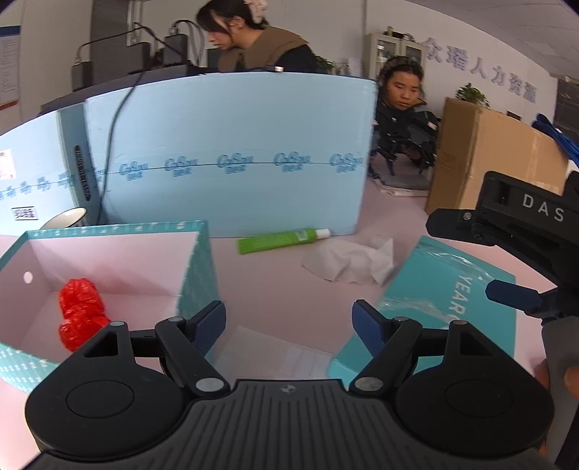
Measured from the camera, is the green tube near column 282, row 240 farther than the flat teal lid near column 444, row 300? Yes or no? Yes.
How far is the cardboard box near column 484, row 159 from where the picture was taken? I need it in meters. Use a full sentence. The distance from the camera to the cardboard box near column 484, row 159 is 0.39 meters.
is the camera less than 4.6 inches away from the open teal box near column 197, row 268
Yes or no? No.
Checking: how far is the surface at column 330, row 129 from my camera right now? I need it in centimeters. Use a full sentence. The estimated depth of the surface at column 330, row 129 from the camera is 37 centimeters.
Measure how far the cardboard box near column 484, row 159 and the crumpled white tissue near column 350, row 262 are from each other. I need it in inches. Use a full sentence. The cardboard box near column 484, row 159 and the crumpled white tissue near column 350, row 262 sit about 13 inches from each other.
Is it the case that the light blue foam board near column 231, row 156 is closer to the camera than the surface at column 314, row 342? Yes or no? No.
